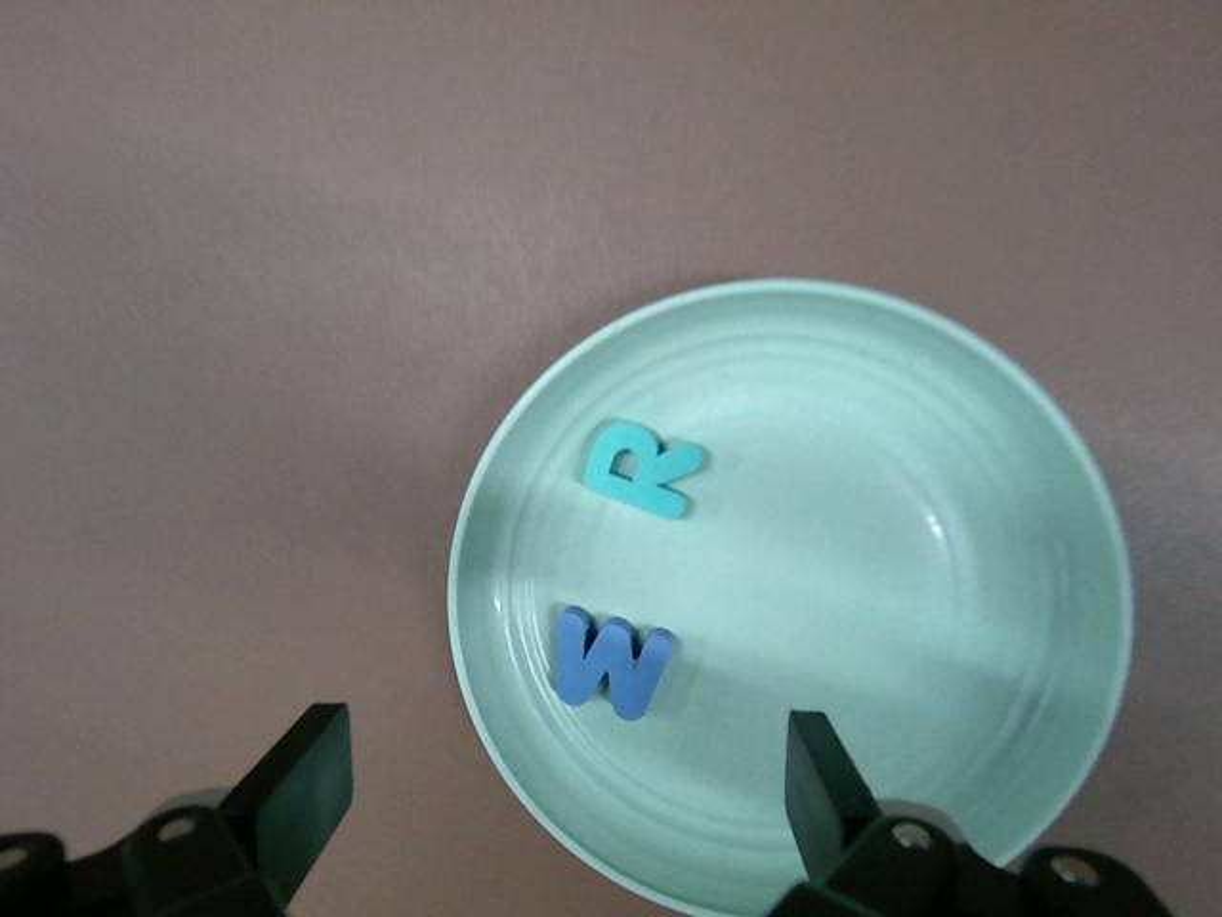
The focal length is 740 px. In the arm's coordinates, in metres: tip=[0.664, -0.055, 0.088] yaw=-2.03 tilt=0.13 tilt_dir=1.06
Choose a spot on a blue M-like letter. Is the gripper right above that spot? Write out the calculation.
Blue M-like letter: at (608, 658)
Spot straight below the gripper: (618, 635)
Gap right in the image ≈ -0.004 m
Gap up in the image ≈ -0.008 m
Image right, in the arm's axes = (cos(yaw), sin(yaw)) = (cos(-2.03), sin(-2.03)) = (-0.443, -0.896)
Image up, in the arm's axes = (-sin(yaw), cos(yaw)) = (0.896, -0.443)
Move = gap right × image right + gap up × image up = -0.004 × (-0.443, -0.896) + (-0.008) × (0.896, -0.443) = (-0.005, 0.007) m
Target = tip + move = (0.664, -0.055) + (-0.005, 0.007) = (0.659, -0.048) m
Length of the move = √((-0.005)² + 0.007²) = 0.009 m
Lined up (within 0.02 m)? 0.009 < 0.02, so yes
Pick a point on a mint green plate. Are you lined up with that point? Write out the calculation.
Mint green plate: at (892, 558)
Spot straight below the gripper: (618, 635)
Gap right in the image ≈ 0.088 m
Gap up in the image ≈ 0.026 m
Image right, in the arm's axes = (cos(yaw), sin(yaw)) = (cos(-2.03), sin(-2.03)) = (-0.443, -0.896)
Image up, in the arm's axes = (-sin(yaw), cos(yaw)) = (0.896, -0.443)
Move = gap right × image right + gap up × image up = 0.088 × (-0.443, -0.896) + 0.026 × (0.896, -0.443) = (-0.016, -0.090) m
Target = tip + move = (0.664, -0.055) + (-0.016, -0.090) = (0.648, -0.145) m
Length of the move = √((-0.016)² + (-0.090)²) = 0.091 m
Lined up (within 0.02 m)? 0.091 ≥ 0.02, so no
